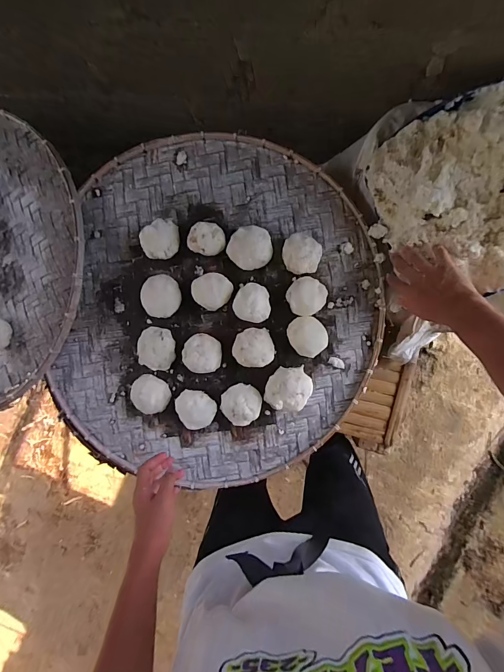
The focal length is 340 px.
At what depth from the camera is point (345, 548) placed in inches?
22.34

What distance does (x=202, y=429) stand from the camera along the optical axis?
0.70 m

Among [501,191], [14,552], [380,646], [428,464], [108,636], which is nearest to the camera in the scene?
[380,646]

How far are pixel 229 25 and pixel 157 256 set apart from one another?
40.0 centimetres

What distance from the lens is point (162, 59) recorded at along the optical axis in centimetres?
64.8

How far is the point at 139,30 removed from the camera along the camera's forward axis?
576mm

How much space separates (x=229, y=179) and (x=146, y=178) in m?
0.18

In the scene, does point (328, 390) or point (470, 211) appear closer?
point (470, 211)

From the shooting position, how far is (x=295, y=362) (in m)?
0.66

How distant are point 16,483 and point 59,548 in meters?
0.35

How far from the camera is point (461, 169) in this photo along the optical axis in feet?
1.84

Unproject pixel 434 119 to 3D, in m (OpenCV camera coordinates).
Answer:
(0.309, -0.367, 0.571)

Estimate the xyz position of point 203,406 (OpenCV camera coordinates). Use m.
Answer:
(-0.092, 0.135, 0.646)

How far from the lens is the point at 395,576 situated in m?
0.53

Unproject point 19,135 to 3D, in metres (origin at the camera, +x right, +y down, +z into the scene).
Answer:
(-0.523, -0.452, 0.760)

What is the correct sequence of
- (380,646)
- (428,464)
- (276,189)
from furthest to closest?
(428,464)
(276,189)
(380,646)

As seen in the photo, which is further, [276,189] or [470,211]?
[276,189]

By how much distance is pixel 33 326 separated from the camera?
0.72 m

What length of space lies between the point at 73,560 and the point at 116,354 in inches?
51.23

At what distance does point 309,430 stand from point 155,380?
1.073 feet

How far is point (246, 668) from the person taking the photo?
0.25m

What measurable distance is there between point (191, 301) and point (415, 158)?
0.49m

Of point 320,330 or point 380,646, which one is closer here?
point 380,646
